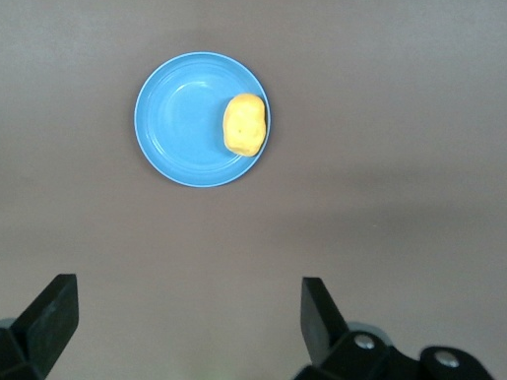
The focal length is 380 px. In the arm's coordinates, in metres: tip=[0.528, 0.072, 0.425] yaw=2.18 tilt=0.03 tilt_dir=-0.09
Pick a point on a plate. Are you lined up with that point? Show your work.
Plate: pixel (186, 95)
Where the gripper would land: (212, 146)
Gap right in the image ≈ -0.039 m
Gap up in the image ≈ 0.079 m
Image right, in the arm's axes = (cos(yaw), sin(yaw)) = (cos(2.18), sin(2.18)) = (-0.572, 0.820)
Image up, in the arm's axes = (-sin(yaw), cos(yaw)) = (-0.820, -0.572)
Move = gap right · image right + gap up · image up = -0.039 · (-0.572, 0.820) + 0.079 · (-0.820, -0.572) = (-0.042, -0.077) m
Target = tip + move = (0.528, 0.072) + (-0.042, -0.077) = (0.486, -0.005) m
Length of the move = √((-0.042)² + (-0.077)²) = 0.088 m
Lined up (within 0.02 m)? 0.088 ≥ 0.02, so no
